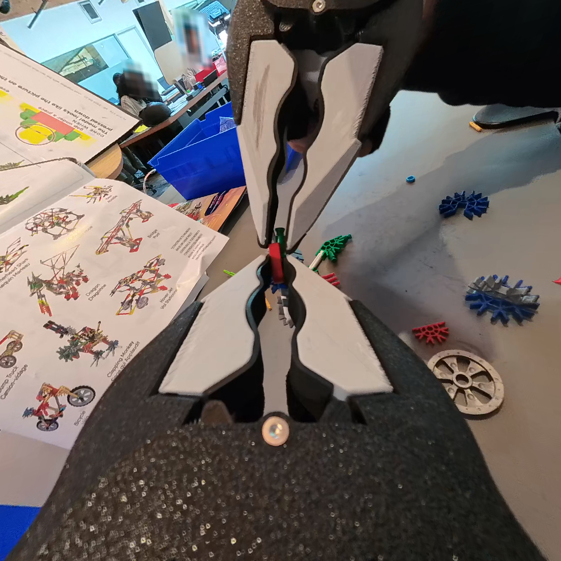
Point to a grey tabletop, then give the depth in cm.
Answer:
(425,242), 22.4 cm

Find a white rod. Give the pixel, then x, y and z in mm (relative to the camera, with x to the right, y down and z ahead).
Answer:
[318,259], at (41, -23, 257)

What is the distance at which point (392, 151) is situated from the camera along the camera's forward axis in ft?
1.114

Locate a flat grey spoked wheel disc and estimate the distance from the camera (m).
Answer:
(466, 382), 0.148 m

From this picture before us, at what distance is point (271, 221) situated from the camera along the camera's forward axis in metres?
0.133

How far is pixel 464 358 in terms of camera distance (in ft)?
0.510

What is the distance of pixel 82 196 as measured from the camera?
0.201 m

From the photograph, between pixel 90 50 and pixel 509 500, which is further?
pixel 90 50

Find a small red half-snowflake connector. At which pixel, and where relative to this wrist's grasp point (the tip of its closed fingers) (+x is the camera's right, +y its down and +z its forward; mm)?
(430, 332), offset (109, 54, 20)

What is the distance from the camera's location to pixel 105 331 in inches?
6.16

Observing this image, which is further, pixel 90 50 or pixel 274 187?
pixel 90 50

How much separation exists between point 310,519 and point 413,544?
0.054ft

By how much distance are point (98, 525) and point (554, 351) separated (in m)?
0.221

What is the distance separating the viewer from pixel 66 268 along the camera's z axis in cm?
16.6

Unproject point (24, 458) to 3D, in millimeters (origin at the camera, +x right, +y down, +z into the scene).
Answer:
(-282, 196, 259)

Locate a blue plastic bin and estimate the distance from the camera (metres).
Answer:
(206, 161), 0.441 metres

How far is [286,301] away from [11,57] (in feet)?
1.374

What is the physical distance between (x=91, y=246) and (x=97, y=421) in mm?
166

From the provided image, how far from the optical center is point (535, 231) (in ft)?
0.623

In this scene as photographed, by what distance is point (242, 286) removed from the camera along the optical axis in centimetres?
10.4

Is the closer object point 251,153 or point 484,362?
point 251,153

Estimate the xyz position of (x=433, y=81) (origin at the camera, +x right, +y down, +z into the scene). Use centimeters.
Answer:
(12.7, -16.6, 19.6)

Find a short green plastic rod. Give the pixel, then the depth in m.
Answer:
(280, 236), 0.134 m
